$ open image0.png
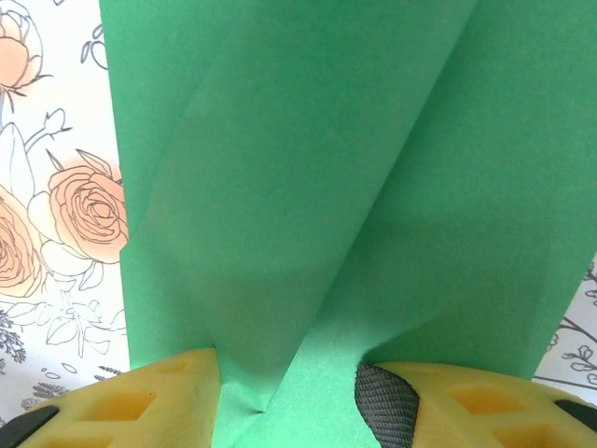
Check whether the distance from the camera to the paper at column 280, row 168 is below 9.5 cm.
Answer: Yes.
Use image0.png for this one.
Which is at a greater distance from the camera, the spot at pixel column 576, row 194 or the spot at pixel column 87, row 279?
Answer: Of the pair the spot at pixel column 576, row 194 and the spot at pixel column 87, row 279, the one farther out is the spot at pixel column 87, row 279.
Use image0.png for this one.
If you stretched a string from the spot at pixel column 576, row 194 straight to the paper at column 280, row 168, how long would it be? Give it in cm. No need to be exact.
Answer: The spot at pixel column 576, row 194 and the paper at column 280, row 168 sit about 5 cm from each other.
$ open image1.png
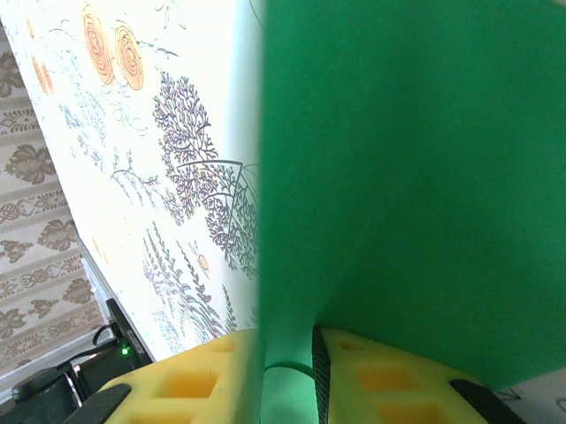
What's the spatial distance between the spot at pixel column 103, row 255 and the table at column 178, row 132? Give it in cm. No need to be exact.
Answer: Straight-line distance, the spot at pixel column 103, row 255 to the table at column 178, row 132: 34 cm.
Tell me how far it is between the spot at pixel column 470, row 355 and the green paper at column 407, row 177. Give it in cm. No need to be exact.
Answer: distance from the spot at pixel column 470, row 355 to the green paper at column 407, row 177 is roughly 3 cm
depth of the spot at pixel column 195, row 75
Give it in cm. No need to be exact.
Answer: The spot at pixel column 195, row 75 appears at a camera distance of 10 cm.
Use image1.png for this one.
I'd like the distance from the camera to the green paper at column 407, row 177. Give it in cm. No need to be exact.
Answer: Looking through the camera, the green paper at column 407, row 177 is about 6 cm away.
